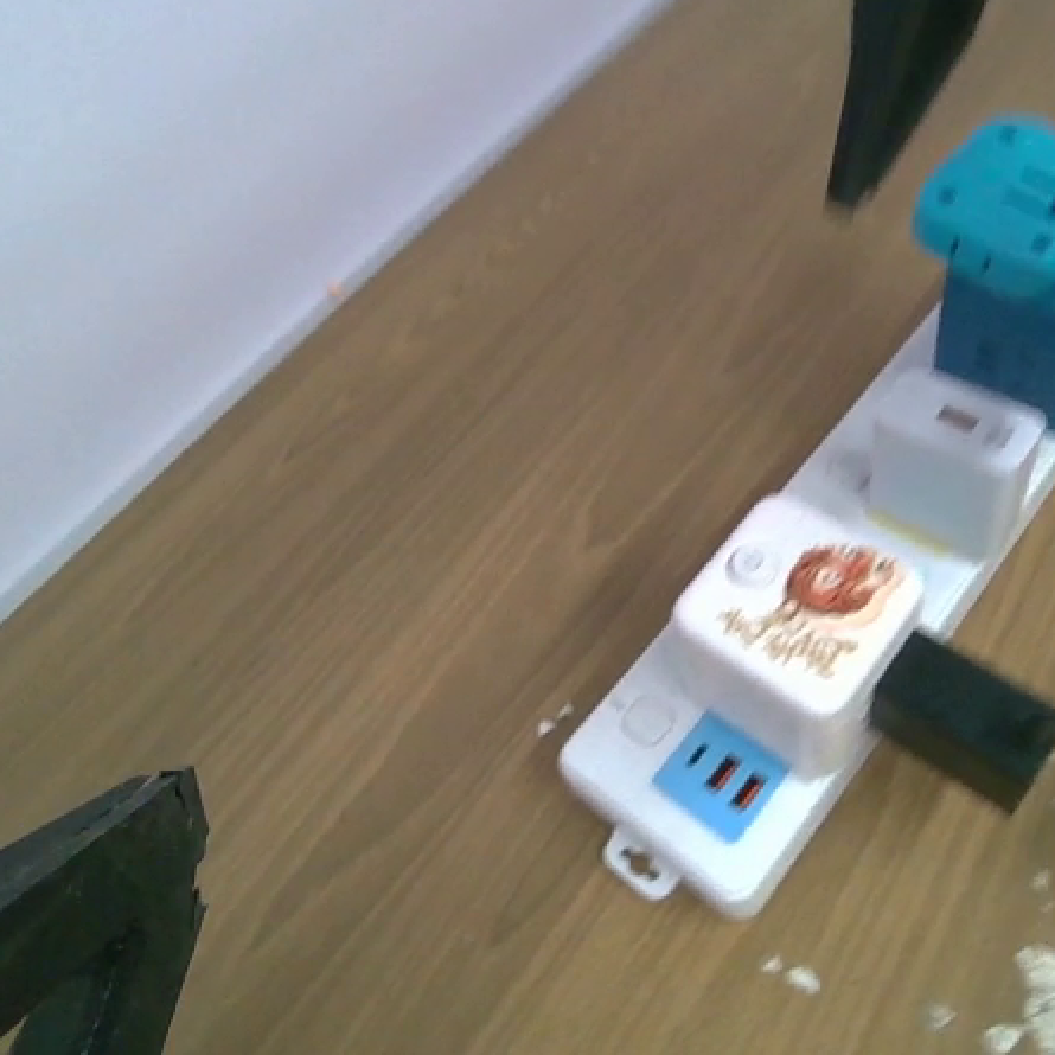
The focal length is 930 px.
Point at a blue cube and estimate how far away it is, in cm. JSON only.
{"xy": [1049, 349], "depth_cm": 32.5}
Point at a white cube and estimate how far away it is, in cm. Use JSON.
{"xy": [797, 615], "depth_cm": 26.2}
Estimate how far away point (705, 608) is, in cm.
26.8
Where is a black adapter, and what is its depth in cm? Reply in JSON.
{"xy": [987, 733], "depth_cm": 25.4}
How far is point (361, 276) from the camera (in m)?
0.548
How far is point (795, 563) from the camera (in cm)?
27.1
